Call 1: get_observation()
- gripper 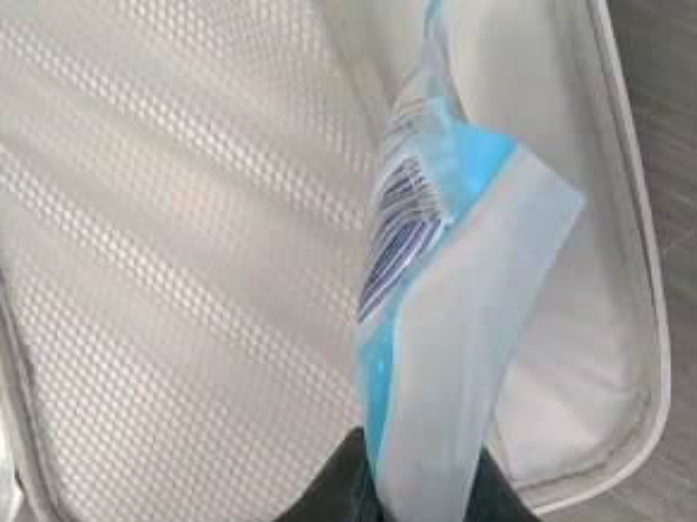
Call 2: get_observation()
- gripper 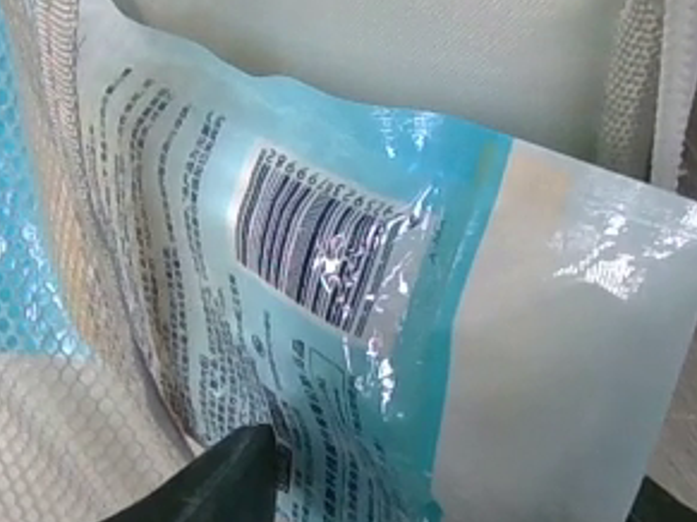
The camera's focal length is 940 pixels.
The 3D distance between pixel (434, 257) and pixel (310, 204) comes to 1.0 in.
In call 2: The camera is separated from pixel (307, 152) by 5.4 in.
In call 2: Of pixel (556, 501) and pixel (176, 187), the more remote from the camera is pixel (176, 187).
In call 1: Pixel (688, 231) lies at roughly 15.1 in from the camera.
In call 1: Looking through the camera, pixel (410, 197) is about 5.2 in away.
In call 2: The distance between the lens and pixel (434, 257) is 4.6 in.
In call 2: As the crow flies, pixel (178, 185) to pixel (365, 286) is 1.8 in.
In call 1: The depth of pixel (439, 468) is 4.3 in.
